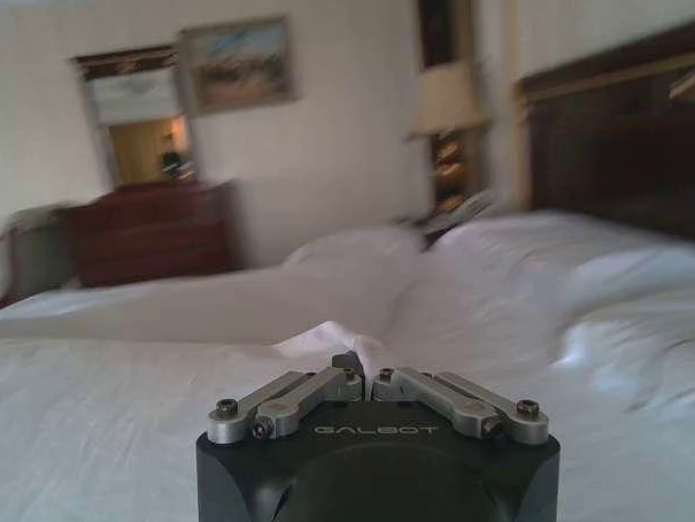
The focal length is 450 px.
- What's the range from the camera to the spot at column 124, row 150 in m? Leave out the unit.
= 3.28
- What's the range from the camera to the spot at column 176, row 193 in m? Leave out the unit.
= 2.98
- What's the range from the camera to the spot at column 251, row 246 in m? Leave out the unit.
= 3.56
